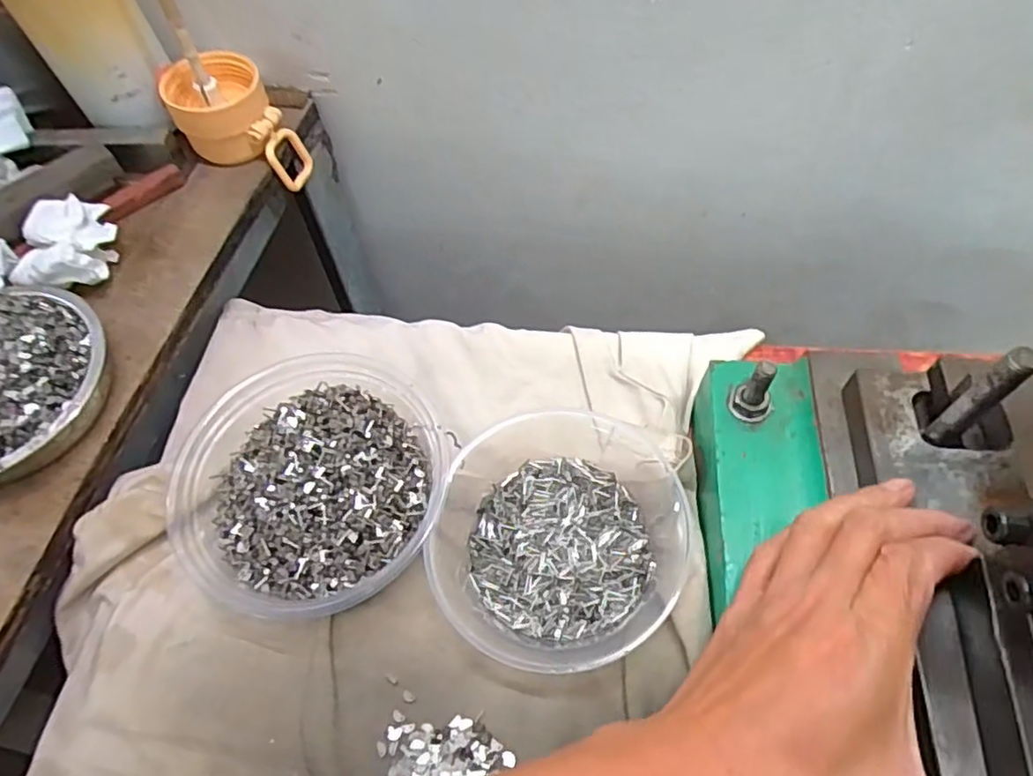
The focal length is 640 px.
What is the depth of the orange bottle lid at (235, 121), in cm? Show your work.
Edges: (209, 50), (297, 193)
Real span ≈ 11.7 cm
Span in pixels = √((297 − 209)² + (193 − 50)²) = 168 px
Depth = focal length × real span ÷ span in pixels = 640 × 11.7 ÷ 168 = 44.6 cm
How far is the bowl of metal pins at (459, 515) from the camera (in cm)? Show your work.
Edges: (423, 545), (690, 545)
Real span ≈ 13.6 cm
Span in pixels = 690 − 423 = 267 px
Depth = focal length × real span ÷ span in pixels = 640 × 13.6 ÷ 267 = 32.6 cm
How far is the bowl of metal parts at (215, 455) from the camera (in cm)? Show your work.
Edges: (167, 487), (445, 487)
Real span ≈ 14.7 cm
Span in pixels = 445 − 167 = 278 px
Depth = focal length × real span ÷ span in pixels = 640 × 14.7 ÷ 278 = 33.8 cm
